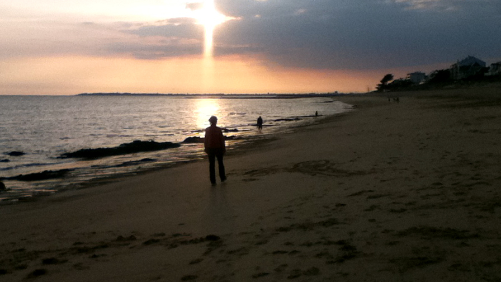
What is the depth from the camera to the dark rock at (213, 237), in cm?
603.1
